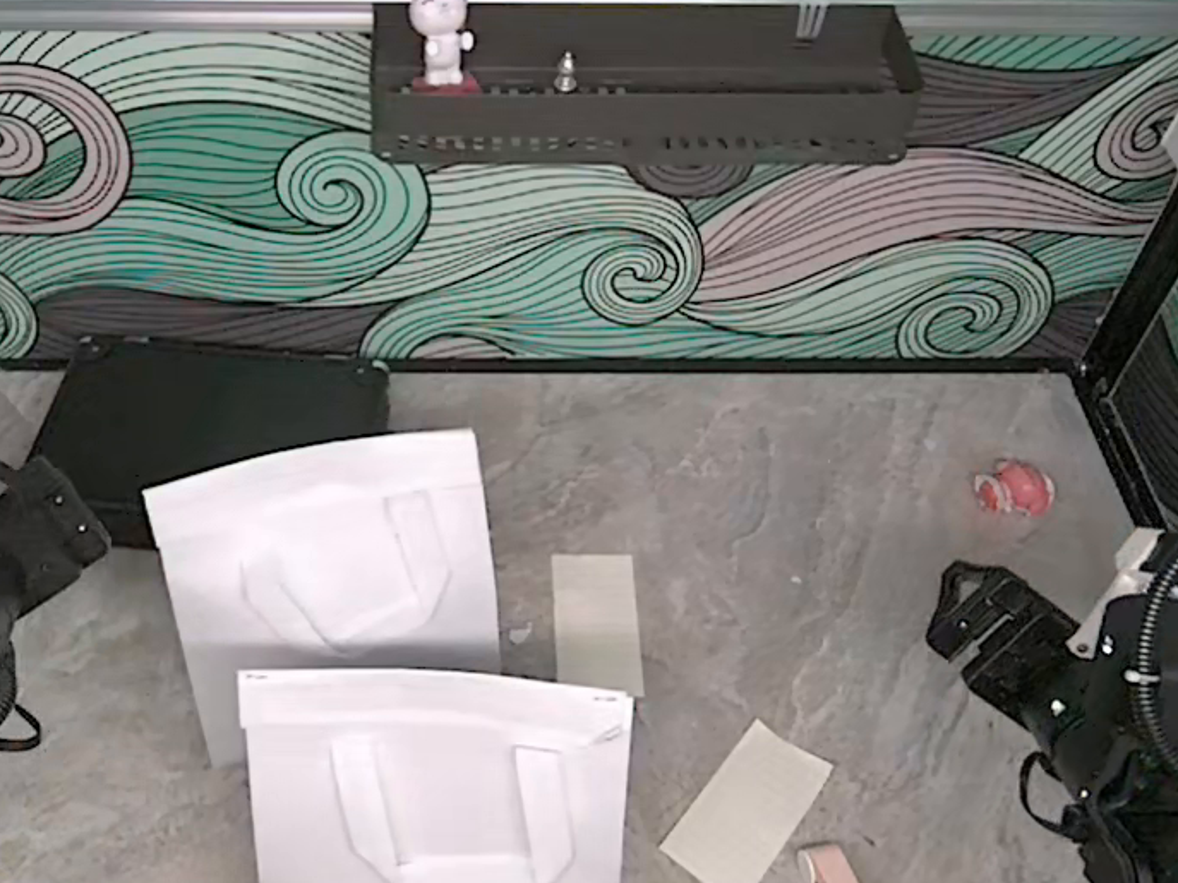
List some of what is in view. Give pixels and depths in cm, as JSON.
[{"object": "small pink toy figure", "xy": [1010, 487], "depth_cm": 110.7}]
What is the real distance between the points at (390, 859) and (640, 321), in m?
0.653
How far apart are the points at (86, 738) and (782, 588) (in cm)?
58.7
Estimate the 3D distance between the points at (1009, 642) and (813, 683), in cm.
29.5
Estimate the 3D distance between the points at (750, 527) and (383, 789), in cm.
49.6
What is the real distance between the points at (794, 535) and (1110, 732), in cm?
47.9
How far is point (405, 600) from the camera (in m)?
0.891
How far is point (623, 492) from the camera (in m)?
1.140
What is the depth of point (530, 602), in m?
1.063
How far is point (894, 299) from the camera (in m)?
1.232
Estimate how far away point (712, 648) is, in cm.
103.3
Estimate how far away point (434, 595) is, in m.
0.885
